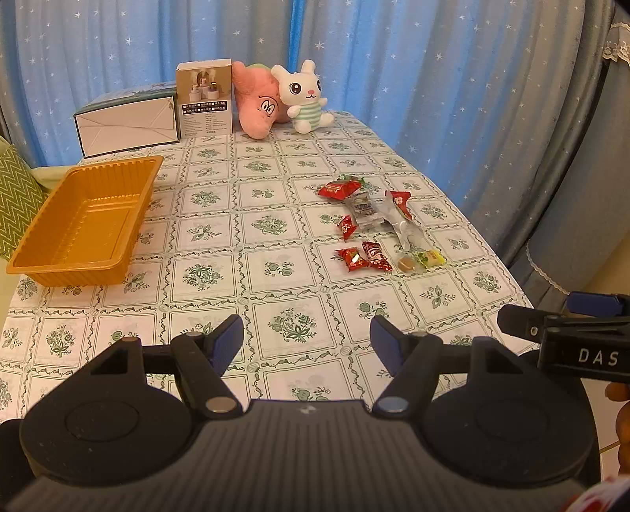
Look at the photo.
Query: Guess how far pixel 502,361 is from the lens.
Result: Approximately 7.1 cm
Query: What's the length of the vector from pixel 123,107 to pixel 502,361?
Result: Approximately 76.6 cm
Query: Taking pixel 358,388 as the reference, how far behind it is pixel 392,89 in depth?
Result: Approximately 60.1 cm
Query: Need the closer of pixel 250,197 and pixel 147,28 to the camera.
Result: Pixel 250,197
Query: Pixel 123,107 vs pixel 211,373, which is nearer the lens?
Result: Pixel 211,373
